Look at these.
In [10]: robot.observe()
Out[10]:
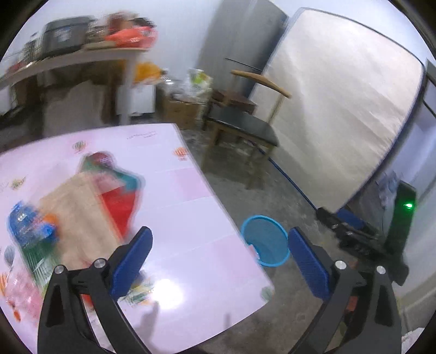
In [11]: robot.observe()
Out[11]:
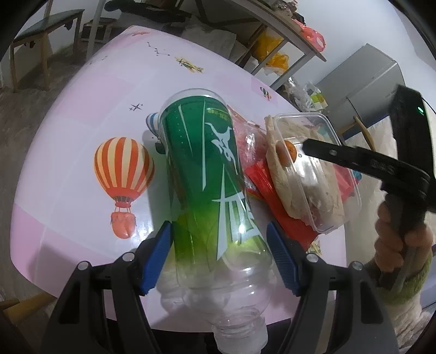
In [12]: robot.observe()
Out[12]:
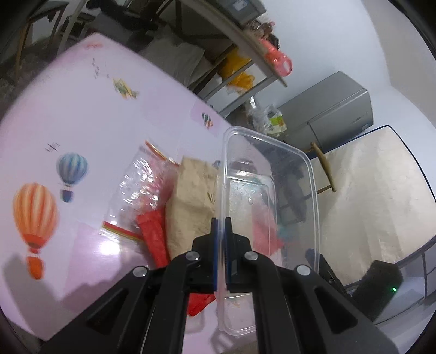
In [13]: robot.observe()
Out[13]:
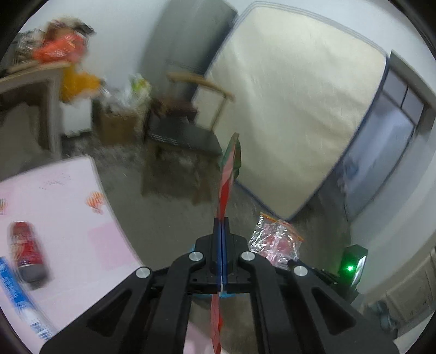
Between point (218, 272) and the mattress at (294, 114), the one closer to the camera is point (218, 272).
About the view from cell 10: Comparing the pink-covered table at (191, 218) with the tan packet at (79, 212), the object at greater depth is the pink-covered table.
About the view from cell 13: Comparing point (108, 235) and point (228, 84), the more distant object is point (228, 84).
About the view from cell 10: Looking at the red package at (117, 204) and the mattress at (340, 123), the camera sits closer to the red package.
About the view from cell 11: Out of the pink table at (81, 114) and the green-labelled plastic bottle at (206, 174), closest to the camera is the green-labelled plastic bottle.
